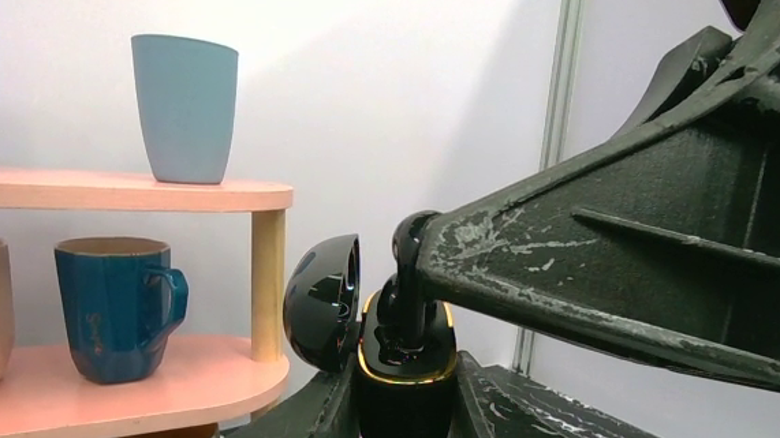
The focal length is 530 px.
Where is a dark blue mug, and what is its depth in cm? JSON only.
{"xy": [124, 298], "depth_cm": 40.8}
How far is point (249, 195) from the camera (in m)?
0.399
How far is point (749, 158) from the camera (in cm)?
12.2
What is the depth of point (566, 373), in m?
1.047
